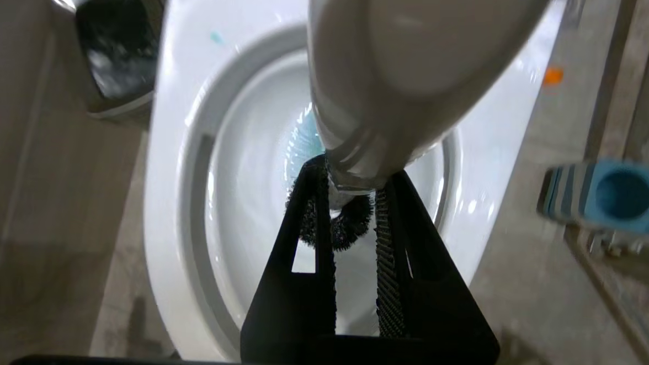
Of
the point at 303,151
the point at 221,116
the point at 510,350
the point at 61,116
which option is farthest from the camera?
the point at 510,350

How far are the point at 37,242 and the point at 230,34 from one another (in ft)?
1.829

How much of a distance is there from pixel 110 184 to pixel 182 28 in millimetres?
532

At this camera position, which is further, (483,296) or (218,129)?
(483,296)

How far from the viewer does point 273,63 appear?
1.395ft

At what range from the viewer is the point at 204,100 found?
383 millimetres

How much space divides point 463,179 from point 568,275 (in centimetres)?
53.1

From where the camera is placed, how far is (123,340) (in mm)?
826

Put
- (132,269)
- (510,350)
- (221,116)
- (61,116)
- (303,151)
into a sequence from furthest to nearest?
(132,269), (510,350), (61,116), (303,151), (221,116)

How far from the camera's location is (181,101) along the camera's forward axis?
0.384m

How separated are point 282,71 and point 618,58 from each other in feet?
2.147

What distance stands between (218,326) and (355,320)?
15.3 centimetres

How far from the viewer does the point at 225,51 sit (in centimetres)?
37.8

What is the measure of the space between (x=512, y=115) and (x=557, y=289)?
53.8cm

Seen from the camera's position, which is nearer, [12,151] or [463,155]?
[463,155]

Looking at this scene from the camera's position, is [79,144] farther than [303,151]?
Yes

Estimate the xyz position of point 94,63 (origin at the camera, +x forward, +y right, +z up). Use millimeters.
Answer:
(553, -362, 188)

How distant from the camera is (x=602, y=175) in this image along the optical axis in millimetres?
552

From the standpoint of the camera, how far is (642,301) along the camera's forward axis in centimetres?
65.8

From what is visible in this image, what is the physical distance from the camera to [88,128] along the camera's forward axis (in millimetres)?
684

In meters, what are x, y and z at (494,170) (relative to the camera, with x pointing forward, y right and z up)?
(0.350, 0.166, 0.011)

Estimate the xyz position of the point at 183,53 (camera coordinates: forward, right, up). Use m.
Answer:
(0.383, -0.152, 0.139)

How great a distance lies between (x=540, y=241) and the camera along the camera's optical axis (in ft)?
2.356
